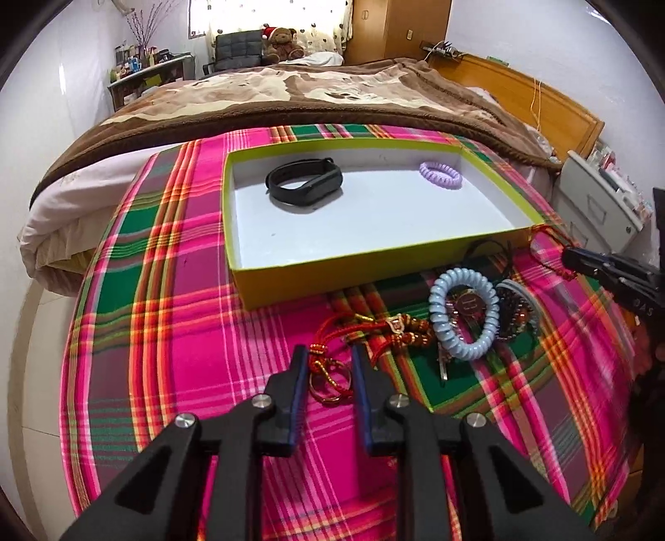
**Question:** I'm trying to figure out if the surface at x=330, y=390 or the surface at x=316, y=308 is closer to the camera. Which?
**Answer:** surface at x=330, y=390

**Question:** What depth does the camera see the surface at x=428, y=274 at in inches?
**Answer:** 6.7

**Question:** What's the distance from my viewpoint to the surface at x=127, y=326 in inches?
**Answer:** 4.8

**Question:** Find the real distance, not the image one, between the surface at x=428, y=274 and the surface at x=127, y=326. I need it in inches.
**Answer:** 8.1

